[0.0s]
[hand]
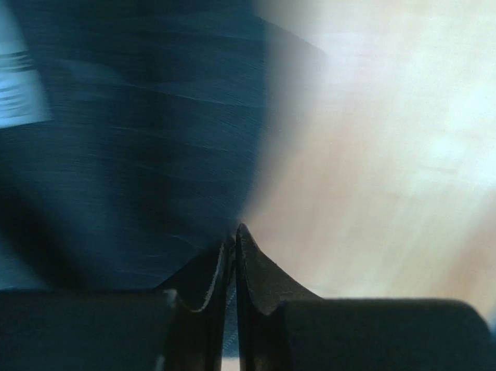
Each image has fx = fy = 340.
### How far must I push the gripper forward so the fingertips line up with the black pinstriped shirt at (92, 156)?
Approximately 0.008 m.

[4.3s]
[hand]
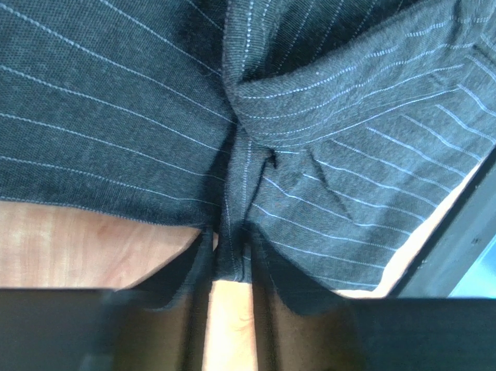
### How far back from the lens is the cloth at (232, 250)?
Approximately 0.145 m.

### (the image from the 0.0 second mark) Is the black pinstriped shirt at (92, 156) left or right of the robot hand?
Left.

